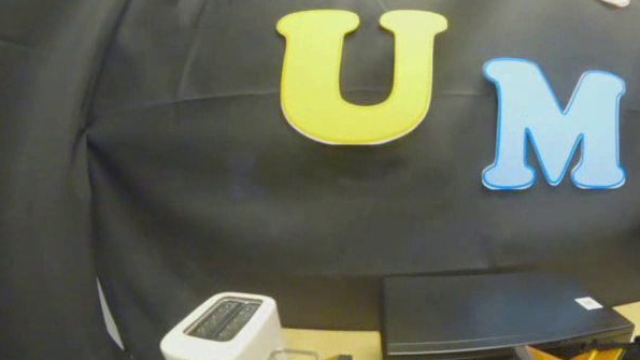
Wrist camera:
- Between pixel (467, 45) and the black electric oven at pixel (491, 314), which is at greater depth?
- Pixel (467, 45) is further away.
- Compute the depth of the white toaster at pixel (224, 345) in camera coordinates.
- 418 millimetres from the camera.
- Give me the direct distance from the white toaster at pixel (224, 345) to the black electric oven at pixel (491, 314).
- Close to 377 millimetres.
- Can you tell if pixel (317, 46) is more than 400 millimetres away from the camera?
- yes
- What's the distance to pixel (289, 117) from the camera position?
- Pixel (289, 117) sits about 688 millimetres away.
